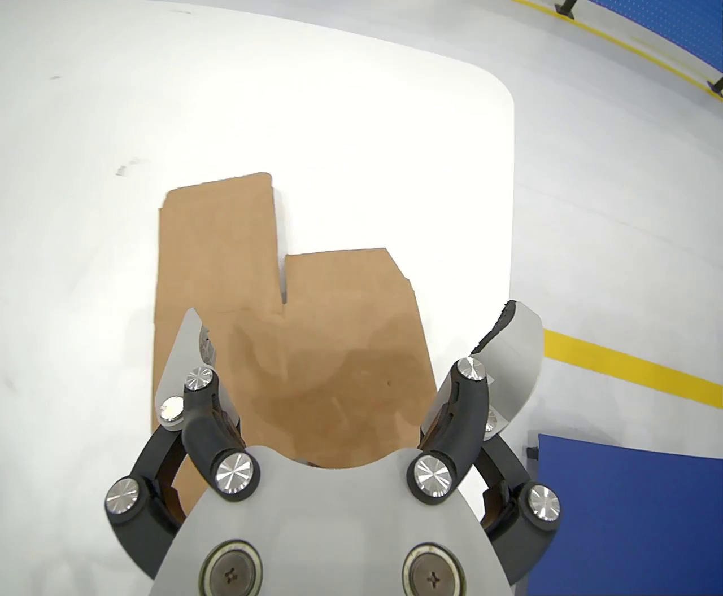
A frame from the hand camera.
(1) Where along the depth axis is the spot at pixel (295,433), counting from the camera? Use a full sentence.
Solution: The range from the camera to the spot at pixel (295,433) is 15.4cm.
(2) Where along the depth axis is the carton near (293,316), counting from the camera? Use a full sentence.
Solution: The range from the camera to the carton near (293,316) is 17.5cm.
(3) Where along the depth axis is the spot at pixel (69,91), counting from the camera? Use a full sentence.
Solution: The range from the camera to the spot at pixel (69,91) is 22.4cm.
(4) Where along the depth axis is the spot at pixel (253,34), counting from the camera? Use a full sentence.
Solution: The range from the camera to the spot at pixel (253,34) is 26.2cm.
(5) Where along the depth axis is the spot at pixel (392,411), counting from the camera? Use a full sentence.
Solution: The range from the camera to the spot at pixel (392,411) is 16.0cm.
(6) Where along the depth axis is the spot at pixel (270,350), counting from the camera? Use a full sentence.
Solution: The range from the camera to the spot at pixel (270,350) is 16.8cm.
